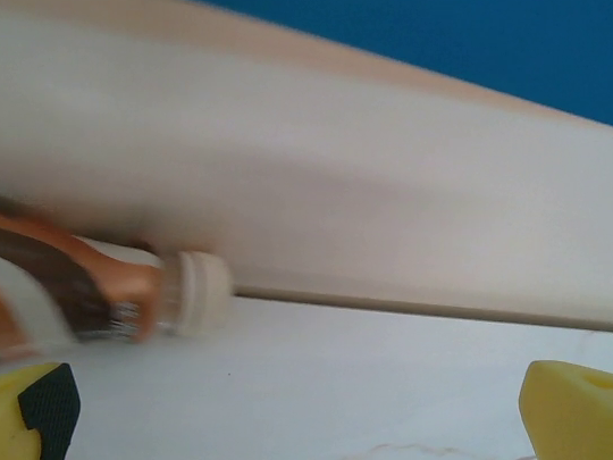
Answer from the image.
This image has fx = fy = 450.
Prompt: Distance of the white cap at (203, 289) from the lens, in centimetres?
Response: 17.7 centimetres or so.

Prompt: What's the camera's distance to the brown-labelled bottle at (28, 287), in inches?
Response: Estimated at 5.2 inches.

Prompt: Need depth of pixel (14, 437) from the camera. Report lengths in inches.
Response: 2.9 inches from the camera.

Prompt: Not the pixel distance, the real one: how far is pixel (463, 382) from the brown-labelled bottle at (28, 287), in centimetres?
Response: Approximately 19.1 centimetres.

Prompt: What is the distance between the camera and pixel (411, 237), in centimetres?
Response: Looks like 18.0 centimetres.

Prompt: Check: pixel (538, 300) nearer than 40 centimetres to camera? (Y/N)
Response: Y

